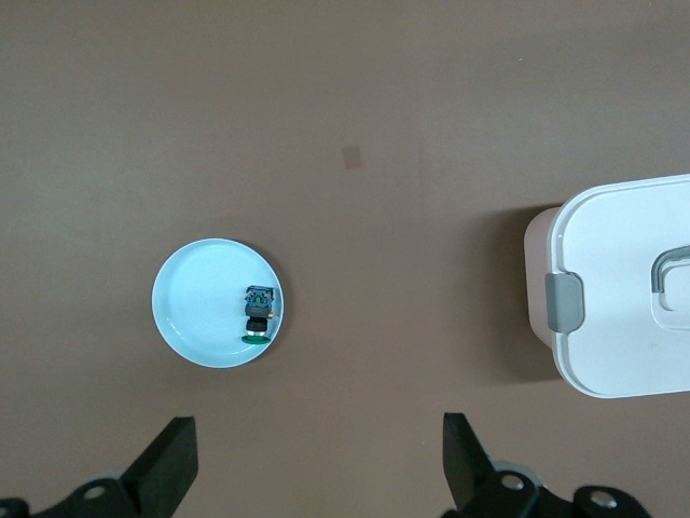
Distance of the spot at pixel [207, 331] from the lens in centimetres? Answer: 60.3
How far into the scene is the spot at pixel [26, 103], counting from the camera in centimetres? Answer: 57.2
Can you tell me whether the spot at pixel [183, 215] or the spot at pixel [468, 468] is closer to the camera? Answer: spot at pixel [468, 468]
distance camera the spot at pixel [18, 68]
Report lengths in centimetres. Answer: 56.7
Give me the direct distance from the spot at pixel [468, 468] to the spot at pixel [85, 473]. Report lengths in centimetres. Answer: 72.1
depth of the spot at pixel [85, 473]
Report lengths in centimetres. Answer: 62.9
Depth reading at the spot at pixel [527, 358] in centimetres? Answer: 60.9
